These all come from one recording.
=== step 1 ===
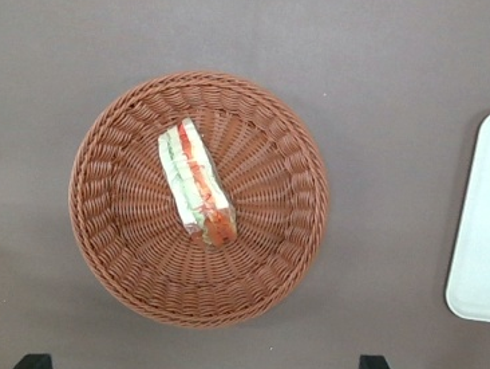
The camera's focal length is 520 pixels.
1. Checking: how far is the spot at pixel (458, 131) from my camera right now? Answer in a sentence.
Its depth is about 0.627 metres.
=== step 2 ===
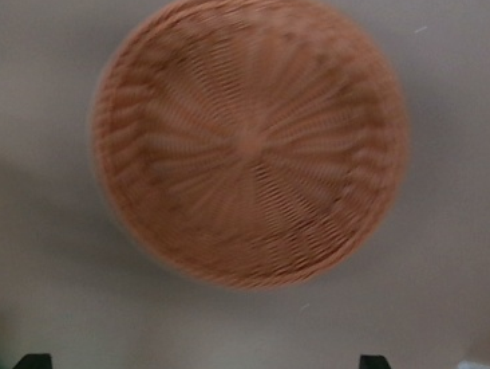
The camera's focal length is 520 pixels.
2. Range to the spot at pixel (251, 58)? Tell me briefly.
0.497 metres from the camera.
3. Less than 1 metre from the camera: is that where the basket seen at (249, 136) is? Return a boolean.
true
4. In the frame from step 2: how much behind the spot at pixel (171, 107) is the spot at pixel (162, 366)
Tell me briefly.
Estimated 0.149 metres.
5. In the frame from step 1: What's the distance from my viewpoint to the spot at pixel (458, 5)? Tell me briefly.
Roughly 0.606 metres from the viewpoint.
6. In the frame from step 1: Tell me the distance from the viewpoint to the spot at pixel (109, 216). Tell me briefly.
Roughly 0.627 metres from the viewpoint.
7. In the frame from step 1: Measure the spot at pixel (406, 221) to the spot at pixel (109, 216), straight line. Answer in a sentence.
They're about 0.365 metres apart.
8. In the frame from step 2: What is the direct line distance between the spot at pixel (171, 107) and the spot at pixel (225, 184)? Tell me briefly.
0.096 metres
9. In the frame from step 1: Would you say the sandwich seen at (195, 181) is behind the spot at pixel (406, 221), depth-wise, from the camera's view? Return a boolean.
false
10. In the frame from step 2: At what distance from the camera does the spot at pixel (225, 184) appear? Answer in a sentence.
It's roughly 0.546 metres from the lens.
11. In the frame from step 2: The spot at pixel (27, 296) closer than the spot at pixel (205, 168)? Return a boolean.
false
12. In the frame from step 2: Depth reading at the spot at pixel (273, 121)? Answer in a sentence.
The depth is 0.518 metres.
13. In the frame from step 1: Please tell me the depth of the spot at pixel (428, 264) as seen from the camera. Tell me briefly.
0.650 metres, roughly.
